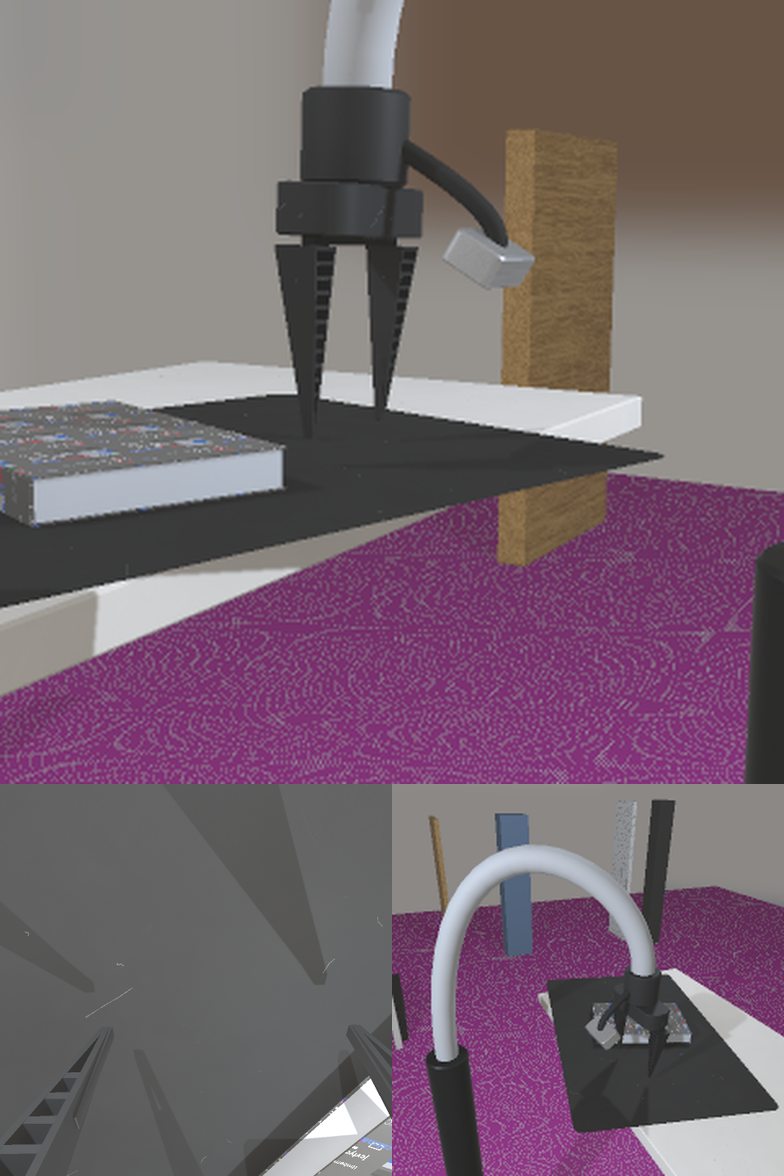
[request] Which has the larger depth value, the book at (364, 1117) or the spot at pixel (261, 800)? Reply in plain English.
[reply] In this photo, of the book at (364, 1117) and the spot at pixel (261, 800), the more distant one is the book at (364, 1117).
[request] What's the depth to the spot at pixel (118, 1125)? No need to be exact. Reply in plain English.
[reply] From where the picture was taken, the spot at pixel (118, 1125) is about 0.20 m away.
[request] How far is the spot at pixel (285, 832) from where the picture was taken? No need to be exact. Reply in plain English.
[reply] The spot at pixel (285, 832) is at a depth of 0.11 m.
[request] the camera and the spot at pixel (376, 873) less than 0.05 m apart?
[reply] No
